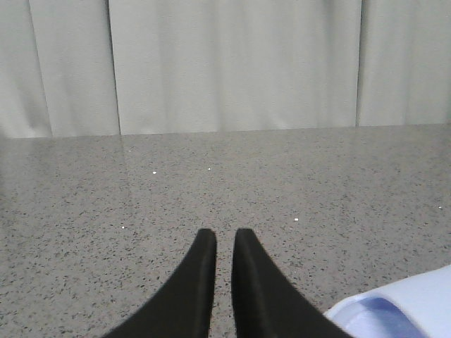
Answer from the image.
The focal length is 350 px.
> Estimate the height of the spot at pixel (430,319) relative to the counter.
4.7 cm
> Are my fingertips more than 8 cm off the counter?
yes
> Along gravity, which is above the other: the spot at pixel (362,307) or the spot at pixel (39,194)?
the spot at pixel (362,307)
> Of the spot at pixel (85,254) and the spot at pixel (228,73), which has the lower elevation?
the spot at pixel (85,254)
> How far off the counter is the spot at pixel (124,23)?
18.9 cm
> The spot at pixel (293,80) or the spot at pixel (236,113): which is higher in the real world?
the spot at pixel (293,80)
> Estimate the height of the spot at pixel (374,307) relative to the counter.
2.0 cm
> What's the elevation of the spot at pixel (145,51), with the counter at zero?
14.4 cm
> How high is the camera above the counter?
17.4 cm
